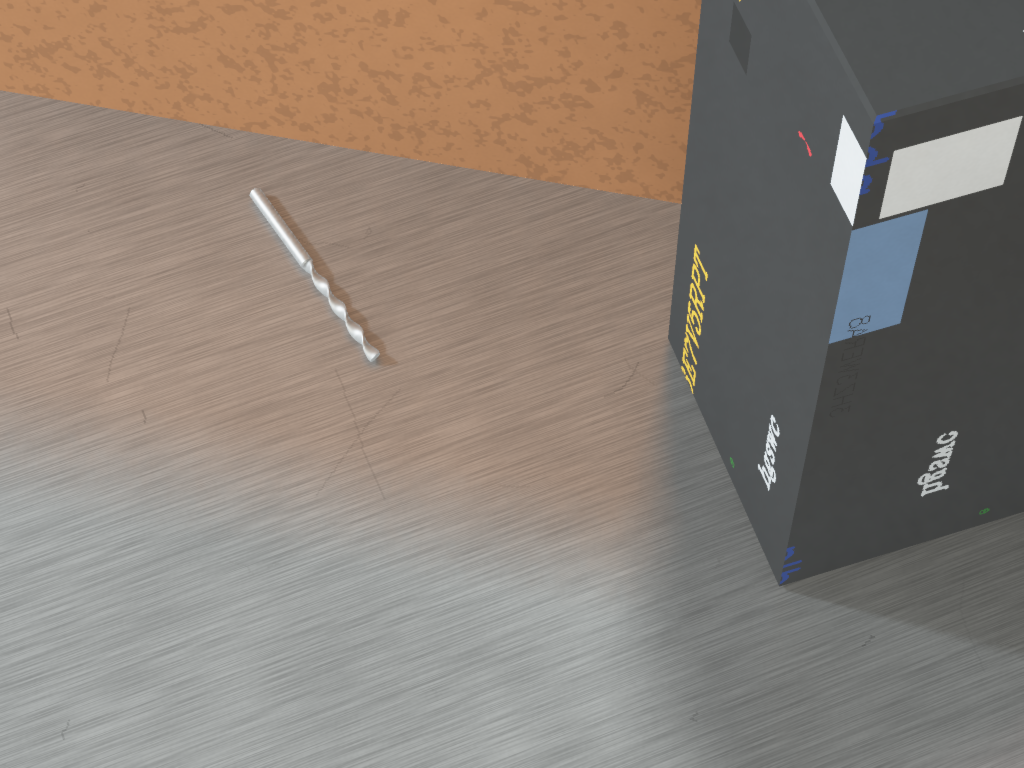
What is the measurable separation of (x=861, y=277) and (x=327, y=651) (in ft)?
0.483

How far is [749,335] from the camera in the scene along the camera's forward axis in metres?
0.458

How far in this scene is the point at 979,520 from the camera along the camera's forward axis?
0.494 metres

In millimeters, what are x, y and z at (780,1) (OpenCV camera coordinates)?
(44, -63, 387)

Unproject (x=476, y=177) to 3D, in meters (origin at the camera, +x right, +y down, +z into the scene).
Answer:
(-0.008, -0.048, 0.547)

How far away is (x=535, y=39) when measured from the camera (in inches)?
19.89

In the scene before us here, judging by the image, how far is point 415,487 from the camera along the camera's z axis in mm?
502

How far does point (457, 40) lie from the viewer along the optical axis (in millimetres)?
511

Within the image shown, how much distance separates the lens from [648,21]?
0.493m

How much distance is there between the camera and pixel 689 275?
1.605 feet

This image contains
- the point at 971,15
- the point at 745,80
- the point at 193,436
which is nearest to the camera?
the point at 971,15

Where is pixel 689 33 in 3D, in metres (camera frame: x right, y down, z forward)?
(0.037, -0.073, 0.493)

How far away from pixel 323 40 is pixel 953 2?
18.5 centimetres

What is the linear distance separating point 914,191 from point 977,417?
0.087m

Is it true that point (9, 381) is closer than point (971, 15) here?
No

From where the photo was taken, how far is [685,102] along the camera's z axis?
0.512m

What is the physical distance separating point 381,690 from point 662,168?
13.8cm

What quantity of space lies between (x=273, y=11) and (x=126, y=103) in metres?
0.057

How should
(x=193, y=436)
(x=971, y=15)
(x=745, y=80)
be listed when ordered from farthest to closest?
(x=193, y=436) > (x=745, y=80) > (x=971, y=15)

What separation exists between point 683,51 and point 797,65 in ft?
0.372

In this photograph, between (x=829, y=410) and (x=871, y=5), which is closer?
(x=871, y=5)

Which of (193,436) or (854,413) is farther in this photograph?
(193,436)

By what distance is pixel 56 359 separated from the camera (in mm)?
520
